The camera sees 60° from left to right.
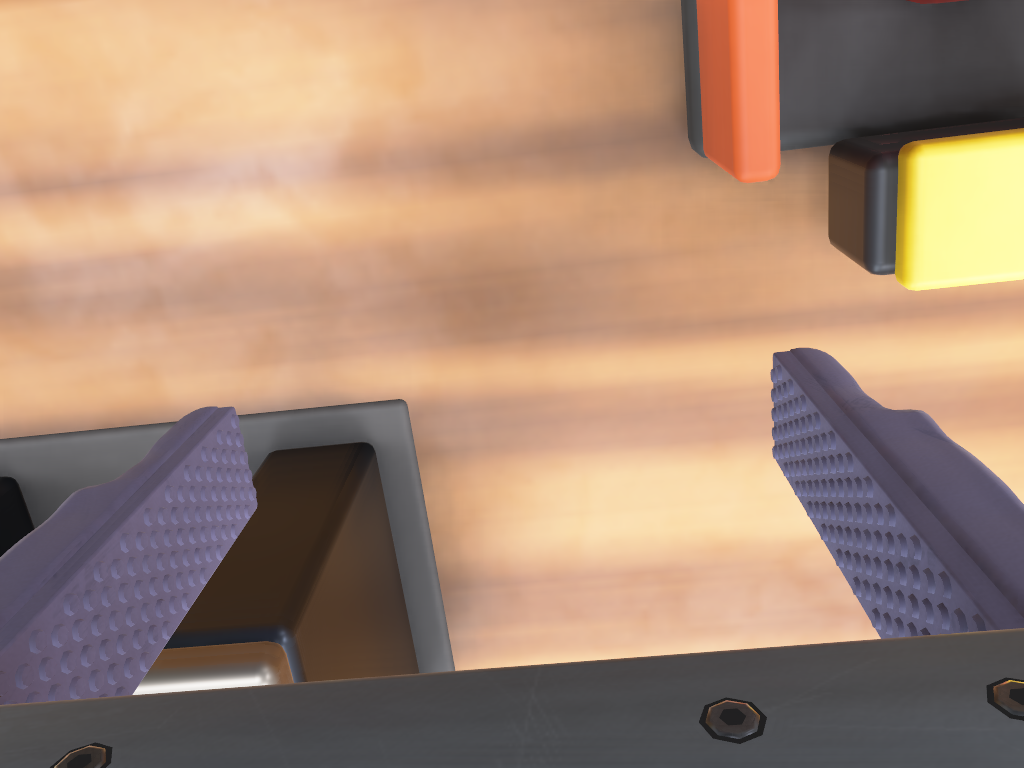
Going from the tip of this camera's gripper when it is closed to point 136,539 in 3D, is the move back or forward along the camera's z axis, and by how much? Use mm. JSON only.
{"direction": "back", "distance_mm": 46}

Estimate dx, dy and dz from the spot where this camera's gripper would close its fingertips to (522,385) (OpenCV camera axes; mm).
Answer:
(5, -10, 87)

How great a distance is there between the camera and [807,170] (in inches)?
9.67

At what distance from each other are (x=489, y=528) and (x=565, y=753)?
228mm

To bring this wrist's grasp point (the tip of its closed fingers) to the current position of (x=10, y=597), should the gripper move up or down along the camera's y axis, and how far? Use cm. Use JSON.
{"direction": "down", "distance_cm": 1.8}

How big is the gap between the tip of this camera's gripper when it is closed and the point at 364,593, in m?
0.090

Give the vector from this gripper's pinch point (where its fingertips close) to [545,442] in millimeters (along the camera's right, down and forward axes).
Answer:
(12, 8, 94)

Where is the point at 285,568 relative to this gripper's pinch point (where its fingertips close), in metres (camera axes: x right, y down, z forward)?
(-0.053, 0.034, 0.027)

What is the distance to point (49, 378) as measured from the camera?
0.915ft

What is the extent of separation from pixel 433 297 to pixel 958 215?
14.1 centimetres

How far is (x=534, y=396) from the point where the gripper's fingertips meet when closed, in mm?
89

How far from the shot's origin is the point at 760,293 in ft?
0.849

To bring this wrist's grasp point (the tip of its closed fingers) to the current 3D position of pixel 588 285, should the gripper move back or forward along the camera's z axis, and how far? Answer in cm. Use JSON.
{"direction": "forward", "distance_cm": 7.5}

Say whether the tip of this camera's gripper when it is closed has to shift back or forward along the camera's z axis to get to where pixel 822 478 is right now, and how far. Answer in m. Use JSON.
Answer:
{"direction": "back", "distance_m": 0.037}

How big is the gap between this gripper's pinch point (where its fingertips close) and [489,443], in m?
0.095

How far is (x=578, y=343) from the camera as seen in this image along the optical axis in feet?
0.875

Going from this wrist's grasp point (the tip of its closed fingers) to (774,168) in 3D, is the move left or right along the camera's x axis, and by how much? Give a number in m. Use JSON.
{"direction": "right", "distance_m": 0.057}

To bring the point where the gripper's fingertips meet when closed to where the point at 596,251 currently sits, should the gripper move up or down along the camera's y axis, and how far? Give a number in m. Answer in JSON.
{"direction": "up", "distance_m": 0.049}

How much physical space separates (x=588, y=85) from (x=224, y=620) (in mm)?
164

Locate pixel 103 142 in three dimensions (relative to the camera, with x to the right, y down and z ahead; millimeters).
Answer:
(-116, -69, 252)
